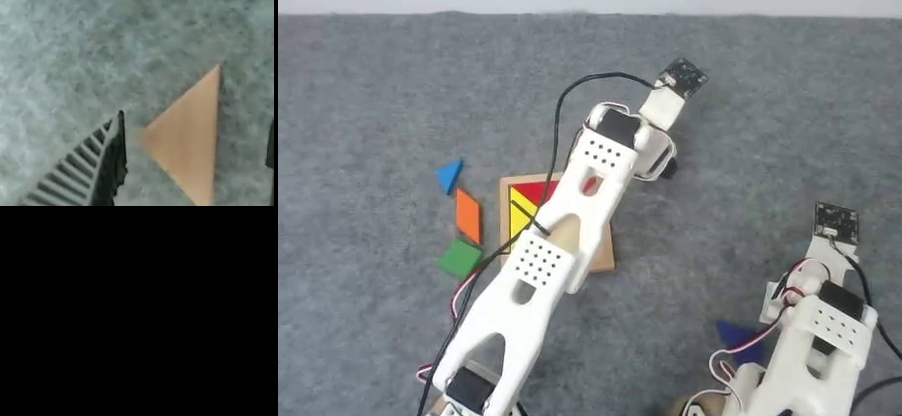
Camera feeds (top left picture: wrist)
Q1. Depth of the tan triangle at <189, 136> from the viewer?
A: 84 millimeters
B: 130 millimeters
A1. B

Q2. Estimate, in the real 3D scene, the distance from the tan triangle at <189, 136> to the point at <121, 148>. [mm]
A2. 24 millimeters.

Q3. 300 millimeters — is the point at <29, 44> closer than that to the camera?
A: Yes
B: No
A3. A

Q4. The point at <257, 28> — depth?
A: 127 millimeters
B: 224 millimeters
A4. A

